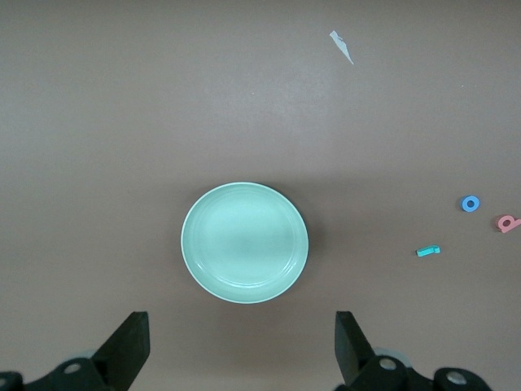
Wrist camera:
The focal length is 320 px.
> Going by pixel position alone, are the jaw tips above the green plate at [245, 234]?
no
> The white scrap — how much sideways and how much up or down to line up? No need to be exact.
12 cm to the right; 27 cm up
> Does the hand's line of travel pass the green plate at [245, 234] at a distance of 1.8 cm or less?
no
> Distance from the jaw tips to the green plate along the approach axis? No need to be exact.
around 34 cm
